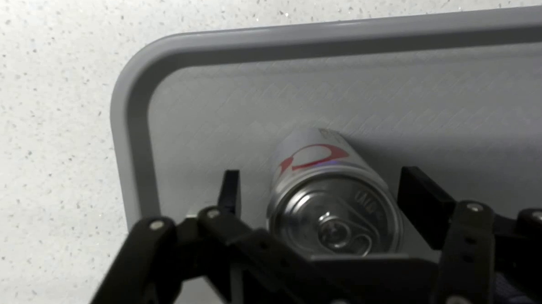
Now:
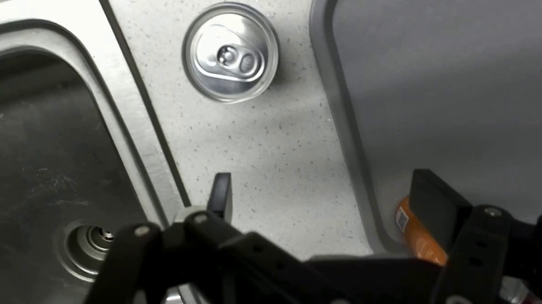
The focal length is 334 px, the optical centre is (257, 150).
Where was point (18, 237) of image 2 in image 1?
out of view
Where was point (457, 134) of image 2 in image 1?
hidden
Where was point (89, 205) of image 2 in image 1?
out of view
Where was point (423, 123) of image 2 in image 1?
hidden
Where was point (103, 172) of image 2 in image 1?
out of view
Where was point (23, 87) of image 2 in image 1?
out of view
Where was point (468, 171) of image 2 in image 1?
hidden
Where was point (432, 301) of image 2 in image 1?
on the gripper
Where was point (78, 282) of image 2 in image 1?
out of view
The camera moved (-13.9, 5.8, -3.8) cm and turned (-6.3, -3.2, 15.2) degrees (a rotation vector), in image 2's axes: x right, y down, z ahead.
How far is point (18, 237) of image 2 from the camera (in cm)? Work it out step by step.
In image 1: out of view, so can't triangulate
Depth ~ 49.0 cm
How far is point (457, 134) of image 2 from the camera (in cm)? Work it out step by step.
In image 1: hidden, so can't triangulate
Depth ~ 30.2 cm
